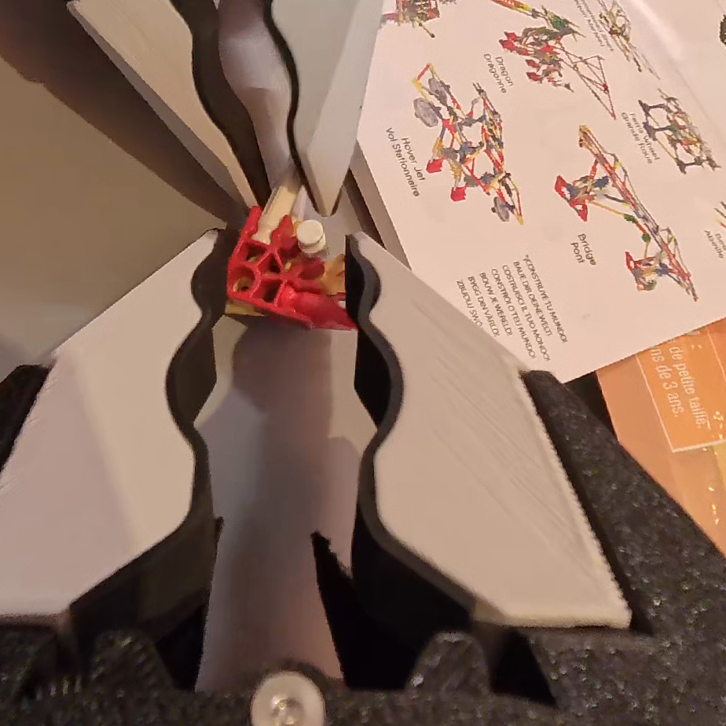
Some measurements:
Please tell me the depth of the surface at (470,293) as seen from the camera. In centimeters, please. roughly 17.2 cm
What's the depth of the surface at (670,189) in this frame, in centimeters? roughly 20.9 cm
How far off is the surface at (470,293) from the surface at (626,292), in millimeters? roughly 50 mm
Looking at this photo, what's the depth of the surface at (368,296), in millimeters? roughly 116 mm
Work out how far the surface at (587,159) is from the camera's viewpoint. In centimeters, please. roughly 19.8 cm
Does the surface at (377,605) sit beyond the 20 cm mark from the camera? no
